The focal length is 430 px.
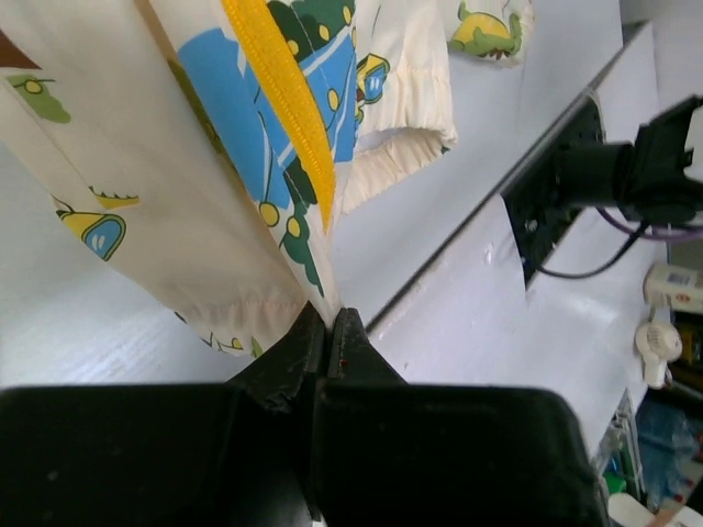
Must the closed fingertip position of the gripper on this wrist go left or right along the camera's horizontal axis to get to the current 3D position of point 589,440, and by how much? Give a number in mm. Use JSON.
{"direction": "right", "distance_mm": 24}

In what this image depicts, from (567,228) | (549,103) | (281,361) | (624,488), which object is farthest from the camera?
(624,488)

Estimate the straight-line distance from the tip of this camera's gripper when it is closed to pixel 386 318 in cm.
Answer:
16.6

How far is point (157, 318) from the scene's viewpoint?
21.0 centimetres

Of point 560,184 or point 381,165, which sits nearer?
point 381,165

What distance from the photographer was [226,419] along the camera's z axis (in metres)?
0.04

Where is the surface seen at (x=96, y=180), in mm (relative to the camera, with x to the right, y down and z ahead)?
(-79, -27, 132)

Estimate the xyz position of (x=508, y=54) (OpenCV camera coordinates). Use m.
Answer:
(0.117, -0.159, 0.319)

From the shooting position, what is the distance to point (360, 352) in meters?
0.10

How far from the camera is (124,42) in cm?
10.9

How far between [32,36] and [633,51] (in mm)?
634

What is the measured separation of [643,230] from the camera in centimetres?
39.1

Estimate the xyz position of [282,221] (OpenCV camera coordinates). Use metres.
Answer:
(-0.018, -0.012, 0.111)

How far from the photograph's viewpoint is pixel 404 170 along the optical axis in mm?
261

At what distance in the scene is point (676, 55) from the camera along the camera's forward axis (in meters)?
0.56

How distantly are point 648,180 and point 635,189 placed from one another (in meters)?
0.01

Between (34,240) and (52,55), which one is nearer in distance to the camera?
(52,55)

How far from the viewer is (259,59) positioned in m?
0.10

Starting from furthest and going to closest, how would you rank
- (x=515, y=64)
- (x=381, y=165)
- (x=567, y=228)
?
(x=567, y=228), (x=515, y=64), (x=381, y=165)

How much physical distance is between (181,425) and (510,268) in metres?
0.41

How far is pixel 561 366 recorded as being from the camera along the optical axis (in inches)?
20.85

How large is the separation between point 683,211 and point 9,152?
17.10 inches

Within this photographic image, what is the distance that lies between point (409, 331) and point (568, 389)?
0.35m

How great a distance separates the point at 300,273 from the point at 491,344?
33.6 cm

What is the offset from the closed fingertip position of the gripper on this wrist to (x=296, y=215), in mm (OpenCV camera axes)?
(-8, -30, -37)

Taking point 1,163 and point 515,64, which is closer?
point 1,163

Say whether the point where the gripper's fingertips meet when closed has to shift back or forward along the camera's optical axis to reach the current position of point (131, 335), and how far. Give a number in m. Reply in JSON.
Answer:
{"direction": "forward", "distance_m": 0.053}
